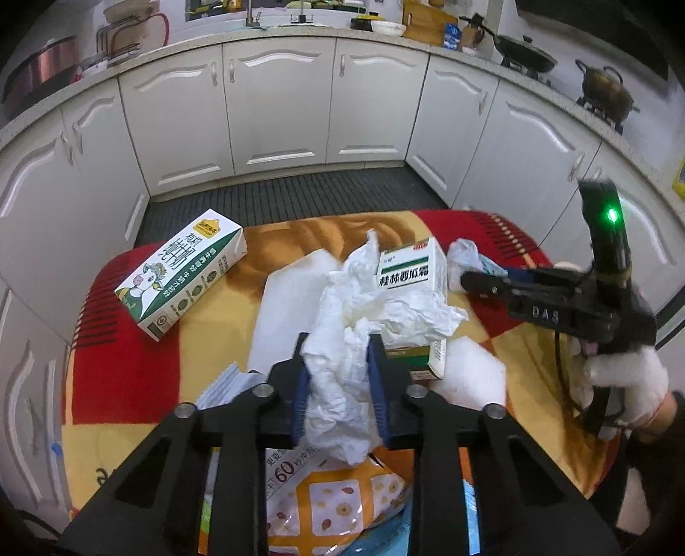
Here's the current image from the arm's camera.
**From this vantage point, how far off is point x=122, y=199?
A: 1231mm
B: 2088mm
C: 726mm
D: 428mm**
C

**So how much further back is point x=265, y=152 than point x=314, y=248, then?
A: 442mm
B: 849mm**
B

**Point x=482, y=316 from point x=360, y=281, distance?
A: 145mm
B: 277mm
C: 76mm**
A

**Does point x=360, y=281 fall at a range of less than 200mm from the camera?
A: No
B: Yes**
B

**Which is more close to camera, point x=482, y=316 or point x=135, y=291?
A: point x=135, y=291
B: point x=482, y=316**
A

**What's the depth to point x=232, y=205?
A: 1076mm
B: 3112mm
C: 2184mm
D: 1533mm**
A

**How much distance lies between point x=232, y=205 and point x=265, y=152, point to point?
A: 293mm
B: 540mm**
A

